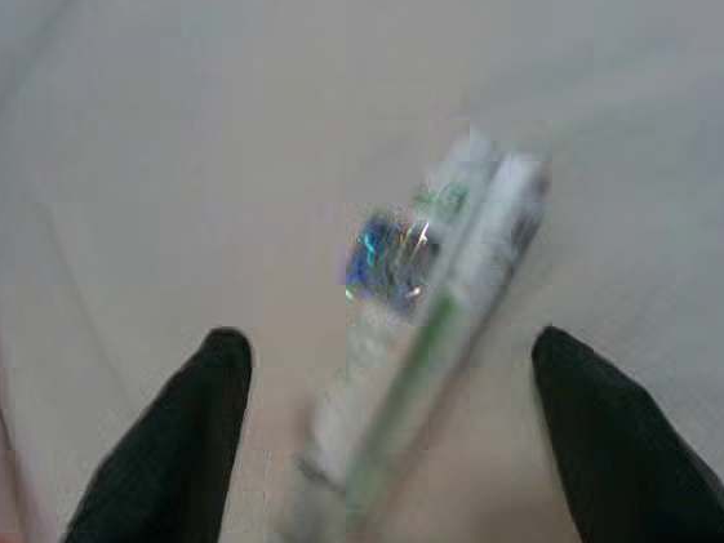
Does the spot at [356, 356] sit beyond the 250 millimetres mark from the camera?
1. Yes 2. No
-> 2.
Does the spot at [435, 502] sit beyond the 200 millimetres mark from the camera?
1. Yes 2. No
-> 2.
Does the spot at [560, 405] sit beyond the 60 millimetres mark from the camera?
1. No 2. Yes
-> 2.
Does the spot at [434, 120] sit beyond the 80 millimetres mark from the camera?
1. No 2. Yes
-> 2.
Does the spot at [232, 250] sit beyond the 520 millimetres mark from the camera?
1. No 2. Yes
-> 1.
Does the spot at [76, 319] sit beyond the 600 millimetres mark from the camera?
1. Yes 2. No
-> 2.
